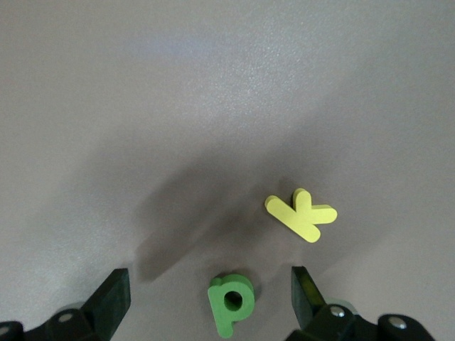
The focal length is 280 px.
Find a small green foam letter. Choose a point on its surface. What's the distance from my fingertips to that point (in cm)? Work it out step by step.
Where the fingertips would meet: at (210, 271), depth ≈ 16.4 cm
Small green foam letter: at (231, 293), depth ≈ 15.6 cm
Forward = object depth - fingertip depth = 15.6 - 16.4 = -0.8 cm
Right of the fingertips ≈ 1.2 cm
Down from the fingertips ≈ 0.9 cm
Distance = √(forward² + right² + down²) = √((-0.8)² + 1.2² + 0.9²) = 1.7 cm
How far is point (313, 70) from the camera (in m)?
0.14
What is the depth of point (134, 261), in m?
0.15
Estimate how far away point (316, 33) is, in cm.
13.7
